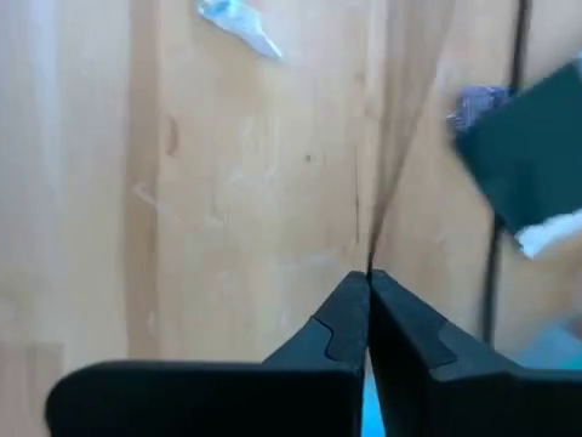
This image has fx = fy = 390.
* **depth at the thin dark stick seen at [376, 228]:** 0.168 m
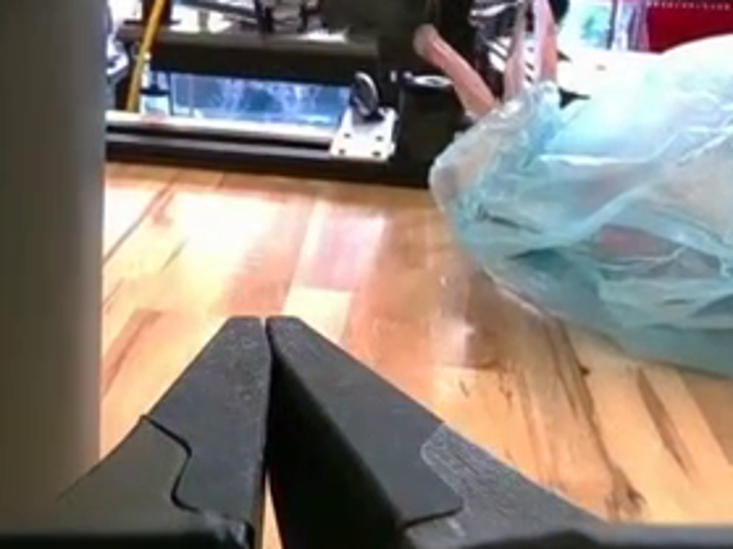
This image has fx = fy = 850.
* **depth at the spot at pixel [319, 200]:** 0.716 m
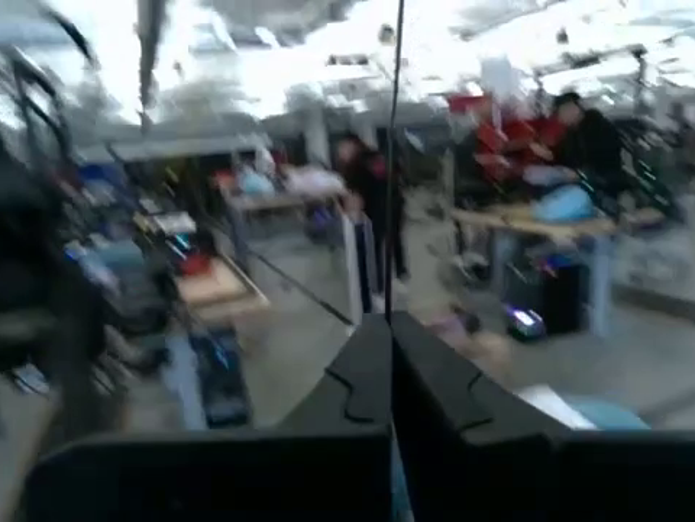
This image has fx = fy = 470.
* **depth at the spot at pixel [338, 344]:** 3.392 m
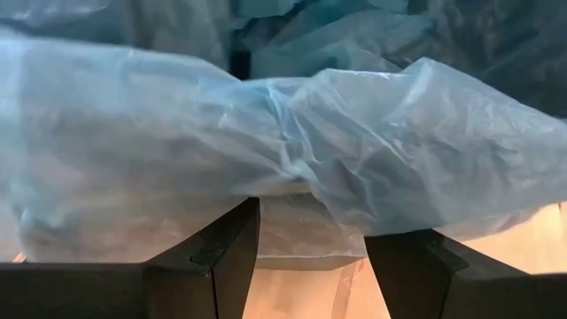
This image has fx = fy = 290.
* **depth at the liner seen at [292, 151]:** 0.079 m
